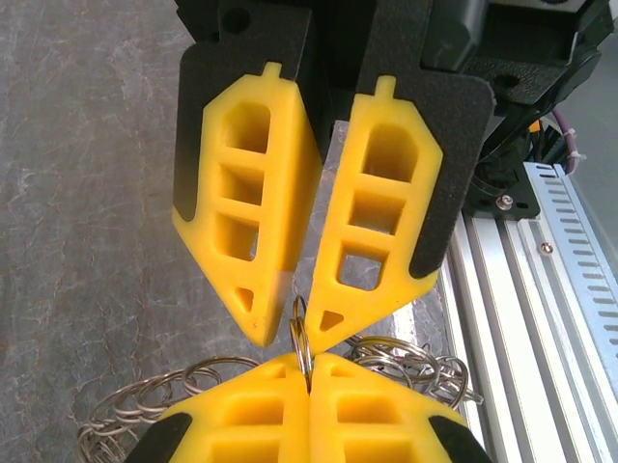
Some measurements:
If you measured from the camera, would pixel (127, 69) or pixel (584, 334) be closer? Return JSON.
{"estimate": "pixel (584, 334)"}
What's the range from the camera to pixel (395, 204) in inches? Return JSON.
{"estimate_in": 3.1}
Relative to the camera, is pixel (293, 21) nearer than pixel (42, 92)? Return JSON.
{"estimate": true}
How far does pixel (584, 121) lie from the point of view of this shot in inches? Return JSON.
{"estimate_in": 16.7}
